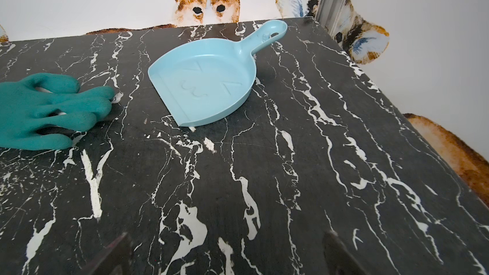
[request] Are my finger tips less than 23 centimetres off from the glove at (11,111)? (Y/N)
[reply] N.
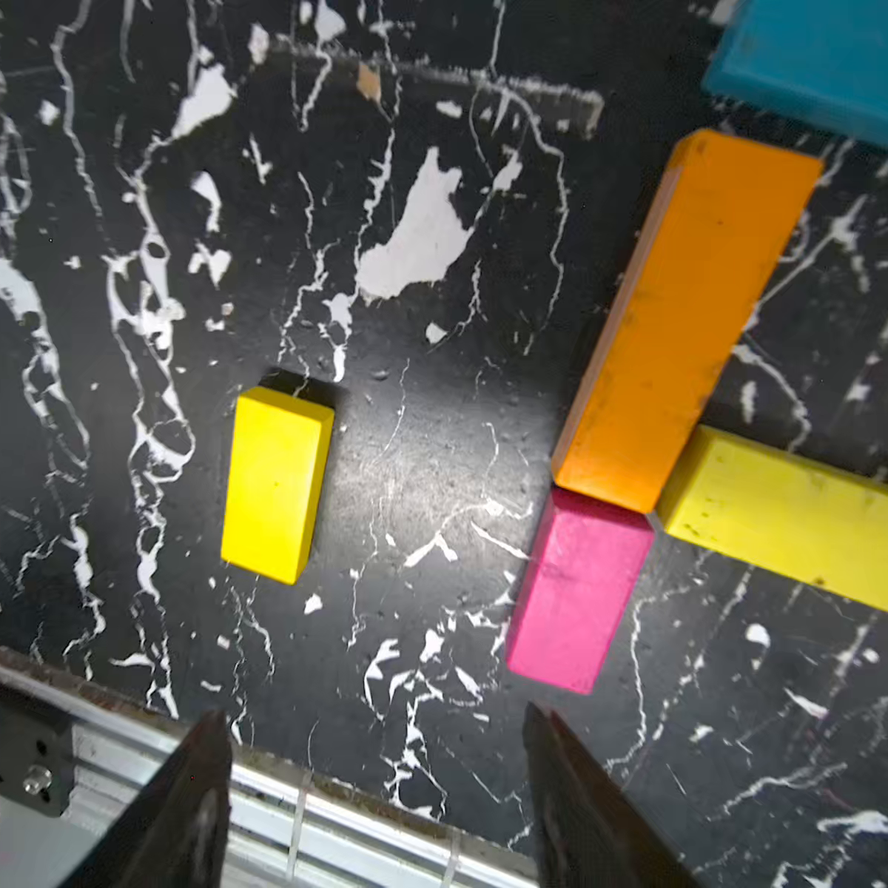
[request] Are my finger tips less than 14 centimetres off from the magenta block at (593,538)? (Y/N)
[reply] Y.
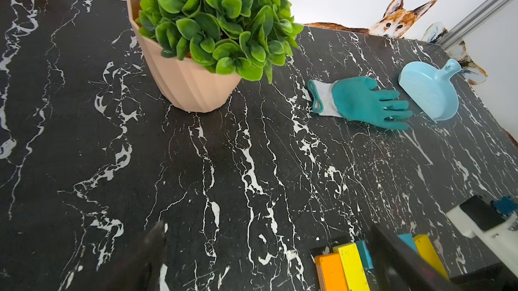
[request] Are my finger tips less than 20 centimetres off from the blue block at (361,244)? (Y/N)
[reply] N.
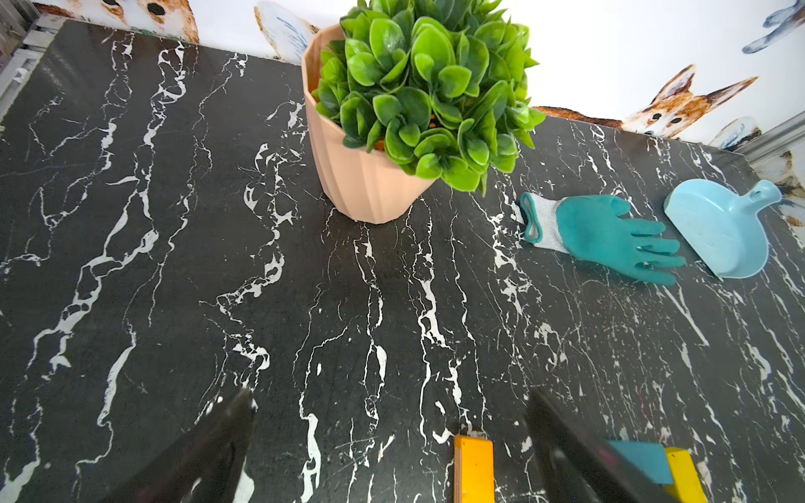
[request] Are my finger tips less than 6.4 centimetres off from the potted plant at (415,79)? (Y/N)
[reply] N.
